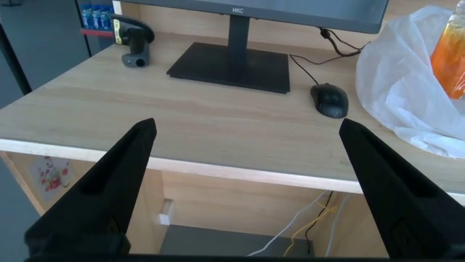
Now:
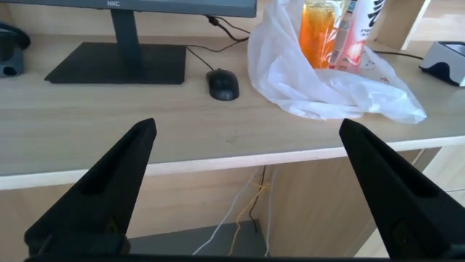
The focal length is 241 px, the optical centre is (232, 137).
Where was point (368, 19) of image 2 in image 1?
out of view
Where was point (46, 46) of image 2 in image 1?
[164, 43]
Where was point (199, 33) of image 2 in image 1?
[299, 42]
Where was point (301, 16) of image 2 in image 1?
[440, 36]
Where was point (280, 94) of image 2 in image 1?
[397, 121]
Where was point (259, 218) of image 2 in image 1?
[314, 240]
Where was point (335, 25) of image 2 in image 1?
out of view
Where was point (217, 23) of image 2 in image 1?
[328, 36]
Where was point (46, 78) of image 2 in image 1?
[167, 72]
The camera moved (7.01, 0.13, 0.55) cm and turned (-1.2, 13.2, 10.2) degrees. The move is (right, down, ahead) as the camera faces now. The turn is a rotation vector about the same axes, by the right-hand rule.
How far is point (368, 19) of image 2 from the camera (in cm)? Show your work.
Match in image 1: out of view, so can't triangulate
Estimated depth ≈ 41.5 cm
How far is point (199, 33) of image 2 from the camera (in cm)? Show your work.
Match in image 1: (299, 42)
Lens distortion: small
Corrected for the turn = (299, 42) rotated by (1.2, -13.2, -10.2) degrees = (225, 34)
Disparity in x = 225 - 199 = 26 px
Pixels from centre = 225 - 232 = -7 px
Depth = (focal length × move right - pixels from centre × move ahead) / disparity = (241 × 7.01 - (-7) × 0.55) / 26 = (1689.41 - (-3.85)) / 26 = 1693.26 / 26 = 65.1 cm
